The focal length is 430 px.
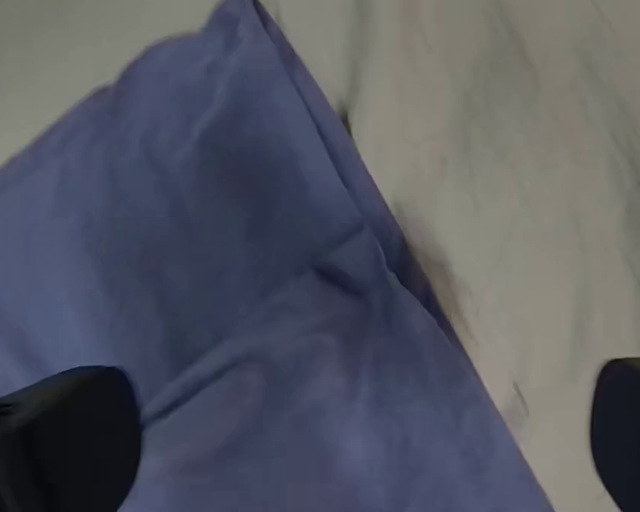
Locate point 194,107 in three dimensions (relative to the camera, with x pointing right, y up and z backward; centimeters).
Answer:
(-6.8, 7.6, -21.3)

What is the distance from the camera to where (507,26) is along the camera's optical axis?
17.5 cm

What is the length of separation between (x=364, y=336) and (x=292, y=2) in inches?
7.09

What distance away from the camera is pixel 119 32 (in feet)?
0.807

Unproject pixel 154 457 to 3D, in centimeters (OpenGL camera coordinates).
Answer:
(-7.8, -9.8, -18.6)

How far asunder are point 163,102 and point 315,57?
0.089 m

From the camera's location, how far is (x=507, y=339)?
0.155 m

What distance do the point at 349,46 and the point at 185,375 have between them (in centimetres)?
17.6

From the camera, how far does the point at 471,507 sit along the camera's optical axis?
147 mm

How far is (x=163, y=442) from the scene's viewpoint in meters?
0.186

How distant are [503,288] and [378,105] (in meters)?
0.097

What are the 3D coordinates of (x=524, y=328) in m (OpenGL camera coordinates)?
(0.078, -0.031, -0.154)

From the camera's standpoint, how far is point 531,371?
5.93 inches

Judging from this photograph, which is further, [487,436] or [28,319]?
[28,319]

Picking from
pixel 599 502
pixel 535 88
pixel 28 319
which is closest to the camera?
pixel 599 502

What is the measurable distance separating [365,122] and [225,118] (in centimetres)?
7.2

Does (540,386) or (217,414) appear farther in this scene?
(217,414)

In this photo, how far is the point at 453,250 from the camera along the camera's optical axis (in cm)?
16.6

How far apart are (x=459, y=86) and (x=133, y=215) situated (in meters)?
0.173

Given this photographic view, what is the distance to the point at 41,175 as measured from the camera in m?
0.239

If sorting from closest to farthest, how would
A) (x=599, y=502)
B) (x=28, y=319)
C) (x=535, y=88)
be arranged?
1. (x=599, y=502)
2. (x=535, y=88)
3. (x=28, y=319)

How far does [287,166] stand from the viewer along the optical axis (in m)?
0.191
